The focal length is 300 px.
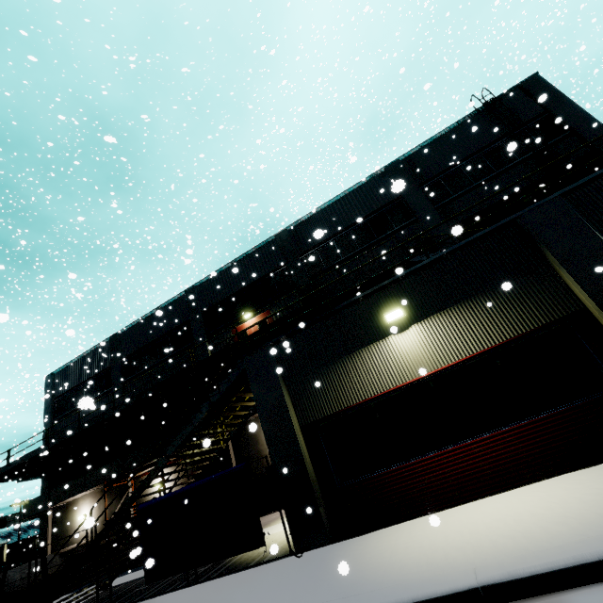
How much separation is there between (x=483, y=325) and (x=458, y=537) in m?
4.27

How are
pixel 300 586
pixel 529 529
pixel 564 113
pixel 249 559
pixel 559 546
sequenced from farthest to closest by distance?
pixel 564 113 > pixel 249 559 > pixel 300 586 > pixel 529 529 > pixel 559 546

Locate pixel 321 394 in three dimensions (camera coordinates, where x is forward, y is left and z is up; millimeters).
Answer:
(8008, -538, -2465)

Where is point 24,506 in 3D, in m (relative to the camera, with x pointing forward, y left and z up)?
(21.02, 19.34, -14.28)

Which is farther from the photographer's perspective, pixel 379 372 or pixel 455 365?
pixel 379 372

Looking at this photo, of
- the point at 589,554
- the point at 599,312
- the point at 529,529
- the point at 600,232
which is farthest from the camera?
the point at 600,232

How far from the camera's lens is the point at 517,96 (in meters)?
16.4

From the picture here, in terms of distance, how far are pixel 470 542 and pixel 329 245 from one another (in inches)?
633

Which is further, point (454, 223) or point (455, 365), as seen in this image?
point (454, 223)

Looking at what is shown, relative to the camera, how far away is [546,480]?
5324 millimetres

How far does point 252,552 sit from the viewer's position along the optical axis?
9.03m

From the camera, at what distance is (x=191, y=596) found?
6.61 metres

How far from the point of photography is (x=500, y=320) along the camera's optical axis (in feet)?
22.4

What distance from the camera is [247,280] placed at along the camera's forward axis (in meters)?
20.4

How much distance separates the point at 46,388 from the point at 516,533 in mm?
33051

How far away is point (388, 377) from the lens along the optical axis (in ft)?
24.5

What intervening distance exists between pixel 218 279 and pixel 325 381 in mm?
15459

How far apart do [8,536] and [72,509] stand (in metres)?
51.6

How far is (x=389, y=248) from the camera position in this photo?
16938 millimetres

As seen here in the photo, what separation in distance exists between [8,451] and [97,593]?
1792 centimetres

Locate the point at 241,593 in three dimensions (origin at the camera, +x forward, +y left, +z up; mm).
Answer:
(5664, 1124, -5478)

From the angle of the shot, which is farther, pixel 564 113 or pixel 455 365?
pixel 564 113

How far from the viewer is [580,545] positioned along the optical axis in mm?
3139
